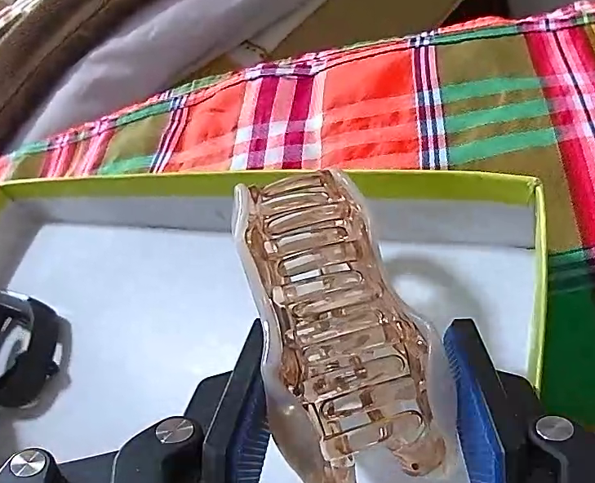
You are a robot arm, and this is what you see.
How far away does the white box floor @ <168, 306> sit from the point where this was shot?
From where the picture was taken, the white box floor @ <168, 306> is about 7.5 in away.

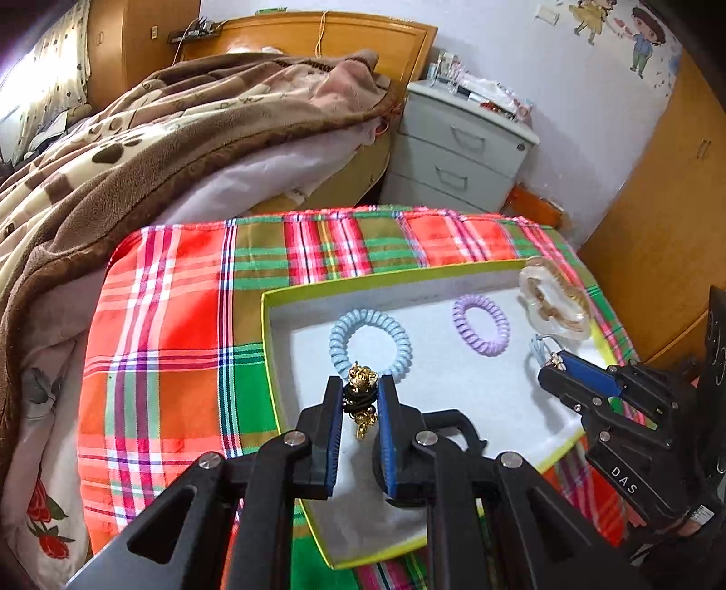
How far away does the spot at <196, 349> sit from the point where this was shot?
From where the picture was taken, the spot at <196, 349> is about 6.0 in away.

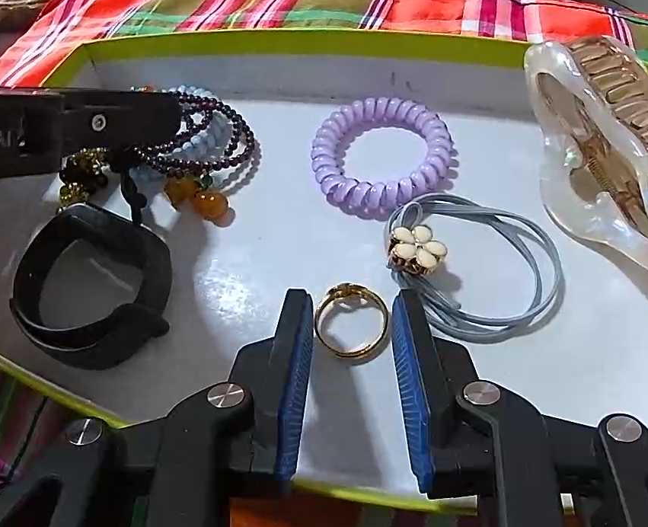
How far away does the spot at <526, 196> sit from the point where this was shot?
From where the picture was taken, the spot at <526, 196> is about 5.9 in away.

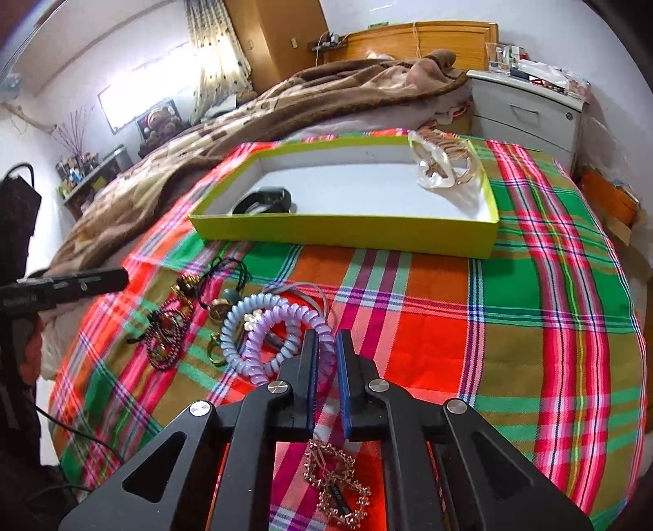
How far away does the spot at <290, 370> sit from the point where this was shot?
From where the picture was taken, the spot at <290, 370> is about 3.5 in away.

